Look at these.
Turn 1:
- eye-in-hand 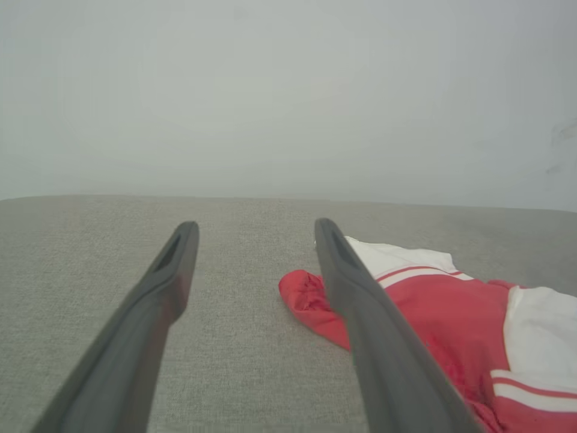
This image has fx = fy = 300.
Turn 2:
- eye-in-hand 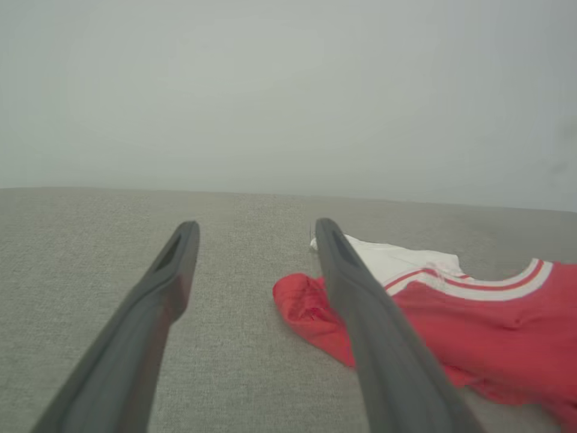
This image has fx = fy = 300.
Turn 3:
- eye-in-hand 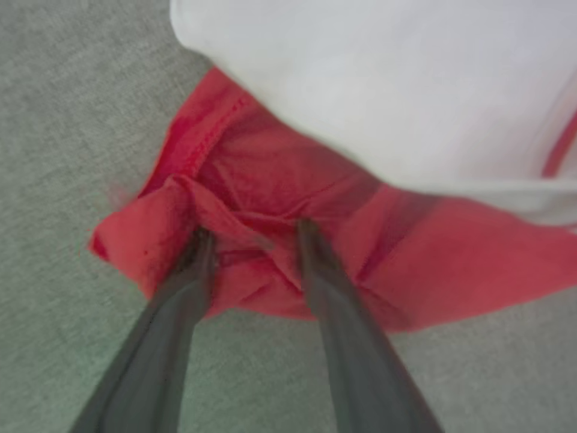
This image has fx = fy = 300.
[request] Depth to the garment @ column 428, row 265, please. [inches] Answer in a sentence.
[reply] Measured from the camera, the garment @ column 428, row 265 is 3.8in away.
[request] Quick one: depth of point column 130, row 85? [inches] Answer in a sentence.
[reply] The estimated depth of point column 130, row 85 from the camera is 3.3in.
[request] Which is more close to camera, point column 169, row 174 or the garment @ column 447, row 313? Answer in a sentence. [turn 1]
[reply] Of point column 169, row 174 and the garment @ column 447, row 313, the camera is closer to the garment @ column 447, row 313.
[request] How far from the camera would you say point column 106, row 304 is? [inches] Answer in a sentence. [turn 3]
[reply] Along the camera's viewing axis, point column 106, row 304 is 3.5in out.
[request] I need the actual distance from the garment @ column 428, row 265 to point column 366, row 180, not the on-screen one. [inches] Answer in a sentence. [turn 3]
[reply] The actual distance between the garment @ column 428, row 265 and point column 366, row 180 is close to 1.3in.
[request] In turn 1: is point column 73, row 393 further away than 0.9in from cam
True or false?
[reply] true
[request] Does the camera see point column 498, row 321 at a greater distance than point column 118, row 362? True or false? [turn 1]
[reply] true
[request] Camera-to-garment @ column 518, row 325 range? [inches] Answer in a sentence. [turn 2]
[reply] The camera depth at the garment @ column 518, row 325 is 8.4in.
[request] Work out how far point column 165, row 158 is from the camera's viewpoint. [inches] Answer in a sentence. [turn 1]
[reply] The camera depth at point column 165, row 158 is 22.4in.
